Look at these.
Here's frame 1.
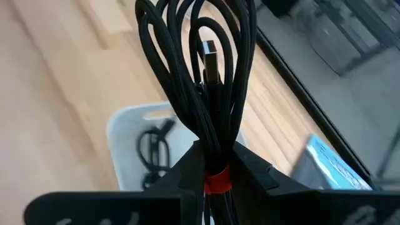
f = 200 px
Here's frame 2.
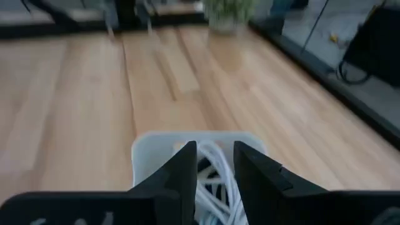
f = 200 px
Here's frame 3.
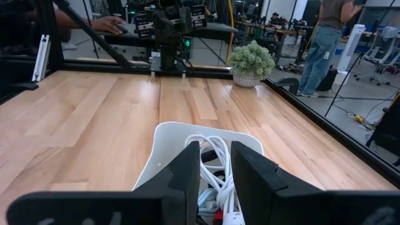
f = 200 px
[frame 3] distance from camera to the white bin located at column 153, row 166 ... 24.3 centimeters
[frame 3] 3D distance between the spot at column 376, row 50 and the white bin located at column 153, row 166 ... 619.4 centimeters
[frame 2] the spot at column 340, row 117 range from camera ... 37.5 centimeters
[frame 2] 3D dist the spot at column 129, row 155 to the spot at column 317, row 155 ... 28.4 centimeters
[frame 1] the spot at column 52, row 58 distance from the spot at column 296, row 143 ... 41.6 centimeters
